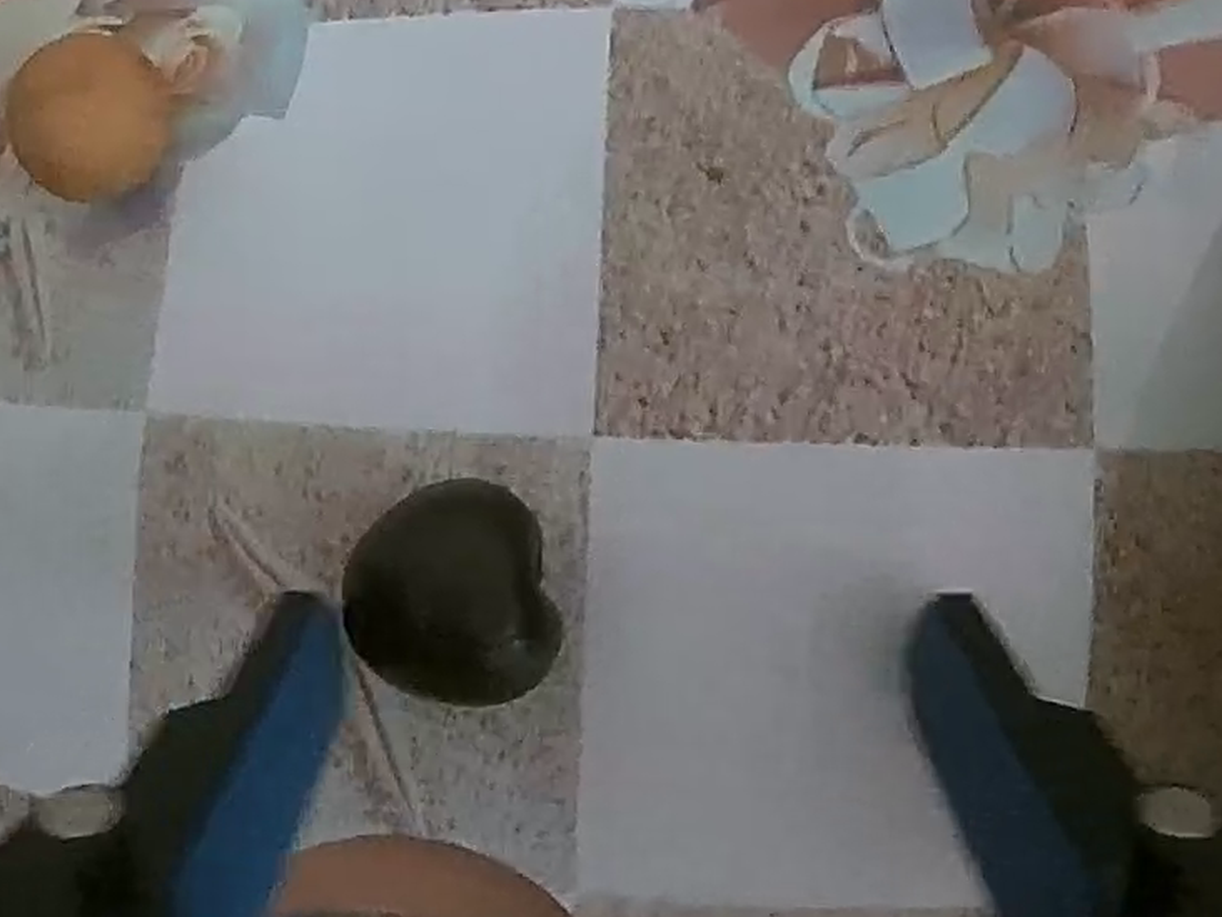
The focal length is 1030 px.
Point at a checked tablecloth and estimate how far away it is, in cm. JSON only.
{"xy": [441, 266], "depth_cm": 13.6}
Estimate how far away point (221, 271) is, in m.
0.14
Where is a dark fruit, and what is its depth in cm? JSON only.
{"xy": [454, 592], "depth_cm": 10.8}
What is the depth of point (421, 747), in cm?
12.4
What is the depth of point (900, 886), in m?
0.11
